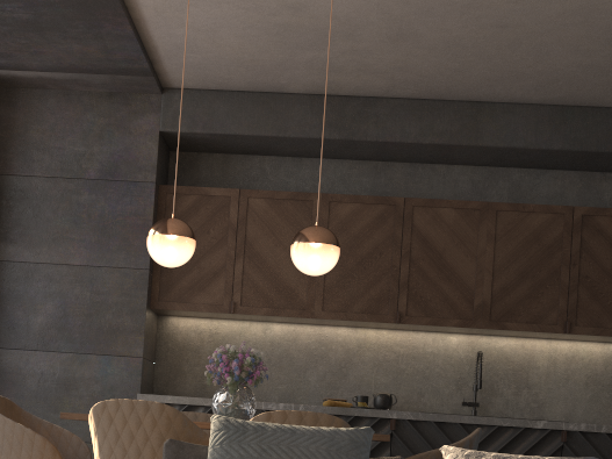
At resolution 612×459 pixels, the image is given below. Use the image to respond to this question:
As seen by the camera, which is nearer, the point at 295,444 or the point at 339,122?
the point at 295,444

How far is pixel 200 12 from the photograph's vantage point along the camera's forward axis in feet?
19.6

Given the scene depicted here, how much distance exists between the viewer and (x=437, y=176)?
7571mm

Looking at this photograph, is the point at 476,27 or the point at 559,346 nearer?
the point at 476,27

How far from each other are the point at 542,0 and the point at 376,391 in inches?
114

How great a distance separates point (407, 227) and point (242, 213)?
1.13m

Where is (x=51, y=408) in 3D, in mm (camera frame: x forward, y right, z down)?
(6788, -1724, 1195)

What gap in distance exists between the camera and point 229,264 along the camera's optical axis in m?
7.11

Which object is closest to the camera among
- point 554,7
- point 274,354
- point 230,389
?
point 230,389

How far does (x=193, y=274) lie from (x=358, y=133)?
147cm

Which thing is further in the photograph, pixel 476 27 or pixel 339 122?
pixel 339 122

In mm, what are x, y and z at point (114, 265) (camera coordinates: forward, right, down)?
(6980, -1303, 239)

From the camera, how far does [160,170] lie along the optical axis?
728cm

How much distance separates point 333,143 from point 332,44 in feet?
3.35

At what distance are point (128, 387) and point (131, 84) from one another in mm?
2022

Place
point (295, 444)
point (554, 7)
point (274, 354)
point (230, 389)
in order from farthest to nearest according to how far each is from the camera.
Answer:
point (274, 354) → point (554, 7) → point (230, 389) → point (295, 444)

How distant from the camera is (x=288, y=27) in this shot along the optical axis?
241 inches

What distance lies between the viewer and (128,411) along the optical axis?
4.03 m

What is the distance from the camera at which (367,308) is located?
277 inches

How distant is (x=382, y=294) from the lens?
7.06 meters

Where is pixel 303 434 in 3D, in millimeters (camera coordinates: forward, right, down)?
(3158, -5, 633)

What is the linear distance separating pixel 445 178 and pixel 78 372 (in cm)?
294

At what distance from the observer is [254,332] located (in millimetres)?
7360
